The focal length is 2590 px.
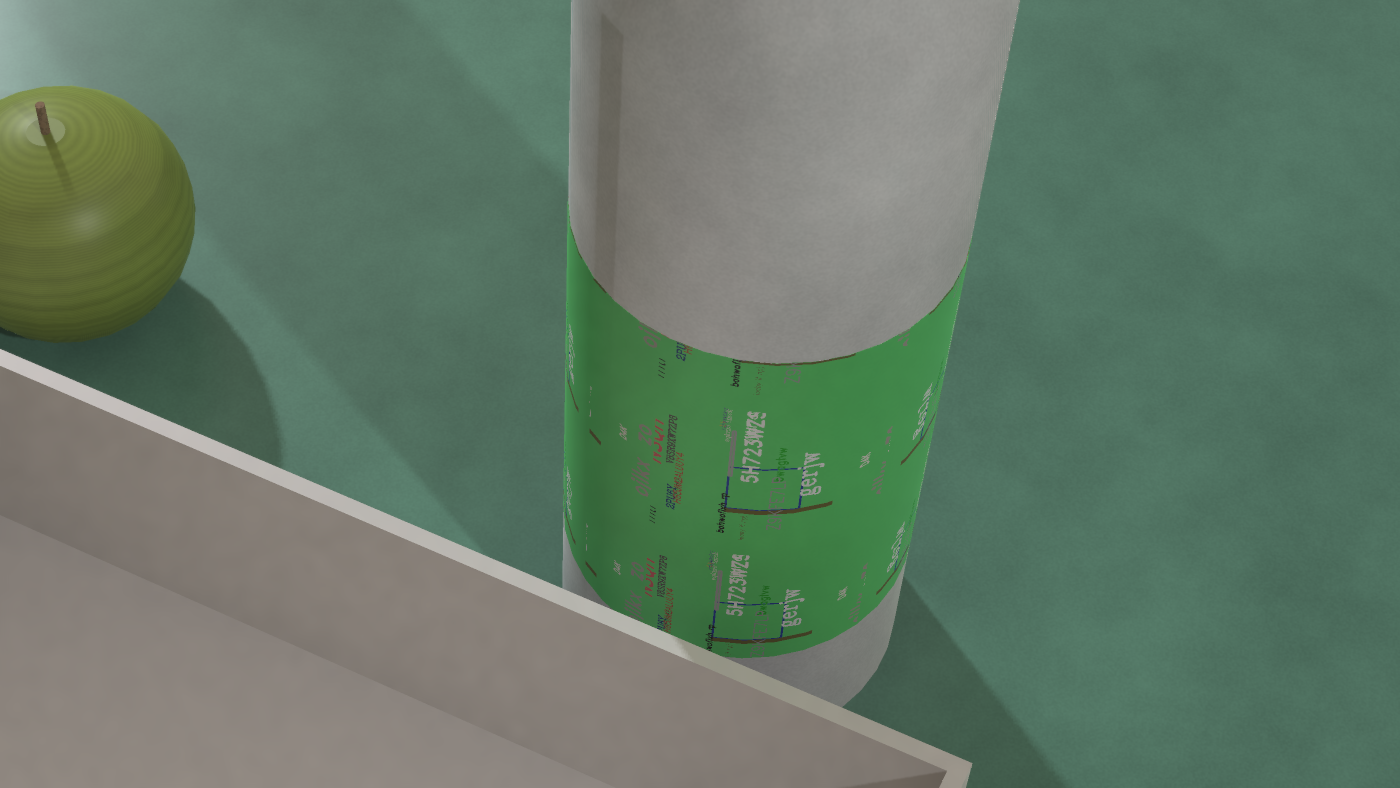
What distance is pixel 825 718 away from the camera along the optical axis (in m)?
0.577

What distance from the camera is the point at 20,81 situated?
786mm

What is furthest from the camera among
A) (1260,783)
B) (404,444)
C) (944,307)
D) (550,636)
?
(404,444)

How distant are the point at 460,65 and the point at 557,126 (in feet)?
0.128

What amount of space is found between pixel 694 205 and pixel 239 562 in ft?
0.650

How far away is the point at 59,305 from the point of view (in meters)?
0.688

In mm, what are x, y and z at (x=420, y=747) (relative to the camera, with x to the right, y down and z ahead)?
(-70, 89, 650)

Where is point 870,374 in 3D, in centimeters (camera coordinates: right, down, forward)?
(3.6, -0.4, 54.8)

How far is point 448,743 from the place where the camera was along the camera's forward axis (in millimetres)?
651

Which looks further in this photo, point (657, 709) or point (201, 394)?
point (201, 394)

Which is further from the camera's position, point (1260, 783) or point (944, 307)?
point (1260, 783)

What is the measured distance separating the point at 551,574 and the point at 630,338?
0.153 metres

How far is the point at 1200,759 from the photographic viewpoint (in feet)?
2.173

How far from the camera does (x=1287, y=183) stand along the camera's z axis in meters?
0.787

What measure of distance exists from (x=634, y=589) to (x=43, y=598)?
0.534ft

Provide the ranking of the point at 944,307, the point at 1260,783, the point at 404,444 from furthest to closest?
the point at 404,444 > the point at 1260,783 > the point at 944,307

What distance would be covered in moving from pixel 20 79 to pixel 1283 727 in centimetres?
41.7

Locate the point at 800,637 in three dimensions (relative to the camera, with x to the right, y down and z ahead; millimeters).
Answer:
(24, 59, 624)

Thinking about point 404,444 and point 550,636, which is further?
point 404,444

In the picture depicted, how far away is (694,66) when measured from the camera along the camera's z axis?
47.6cm

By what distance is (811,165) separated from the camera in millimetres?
489

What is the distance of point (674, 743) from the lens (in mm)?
616

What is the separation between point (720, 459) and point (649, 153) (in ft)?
0.293
